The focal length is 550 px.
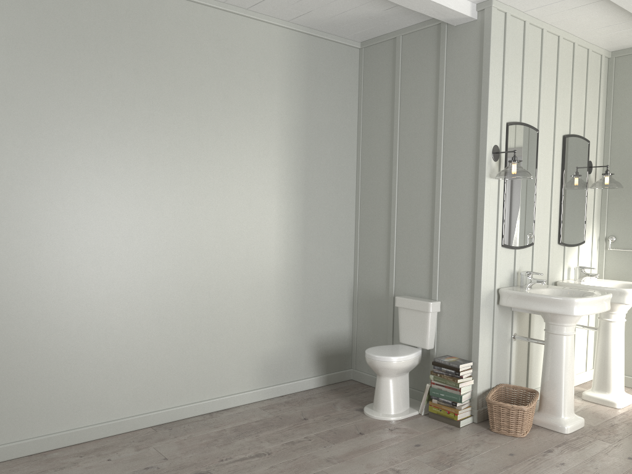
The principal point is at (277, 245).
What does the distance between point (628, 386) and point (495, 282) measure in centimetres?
186

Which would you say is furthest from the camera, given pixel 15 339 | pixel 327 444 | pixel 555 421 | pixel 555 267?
pixel 555 267

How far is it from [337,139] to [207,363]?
79.0 inches

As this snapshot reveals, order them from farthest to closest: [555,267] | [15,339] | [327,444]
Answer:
[555,267], [327,444], [15,339]

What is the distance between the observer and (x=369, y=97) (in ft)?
14.4

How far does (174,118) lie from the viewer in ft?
11.4

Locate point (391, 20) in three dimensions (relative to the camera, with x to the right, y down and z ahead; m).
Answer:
(0.82, -1.61, 3.91)

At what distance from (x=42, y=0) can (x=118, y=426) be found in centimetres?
250

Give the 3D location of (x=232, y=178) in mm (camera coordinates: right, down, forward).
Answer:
(-314, -463, 3775)

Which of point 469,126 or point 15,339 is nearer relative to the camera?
point 15,339

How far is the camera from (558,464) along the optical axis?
10.1 feet

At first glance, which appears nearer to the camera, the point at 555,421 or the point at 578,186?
the point at 555,421

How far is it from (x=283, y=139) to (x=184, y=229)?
1044 mm

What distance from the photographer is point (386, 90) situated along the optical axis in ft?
13.9

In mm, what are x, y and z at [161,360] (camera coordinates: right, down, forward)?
(-753, 744, 3524)

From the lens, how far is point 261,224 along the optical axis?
3948 millimetres

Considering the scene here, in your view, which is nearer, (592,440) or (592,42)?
(592,440)

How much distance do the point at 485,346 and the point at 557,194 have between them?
1.39 m

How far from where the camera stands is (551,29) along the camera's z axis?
396cm

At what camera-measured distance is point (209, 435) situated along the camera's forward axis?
11.1 feet

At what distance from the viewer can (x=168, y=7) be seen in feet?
11.2

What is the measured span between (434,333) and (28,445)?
2677mm

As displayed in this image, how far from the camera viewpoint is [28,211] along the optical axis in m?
2.99
